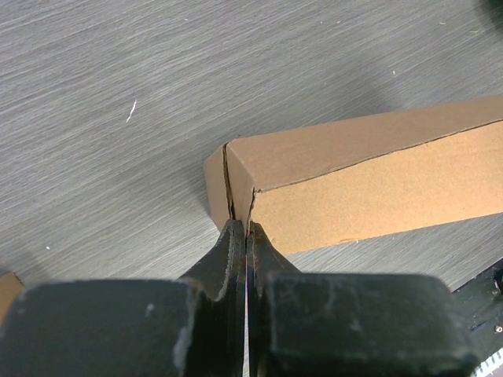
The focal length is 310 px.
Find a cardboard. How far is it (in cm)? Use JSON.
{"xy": [324, 184], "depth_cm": 15.8}
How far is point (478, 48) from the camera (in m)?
0.398
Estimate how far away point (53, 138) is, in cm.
30.0
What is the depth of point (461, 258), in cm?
40.2
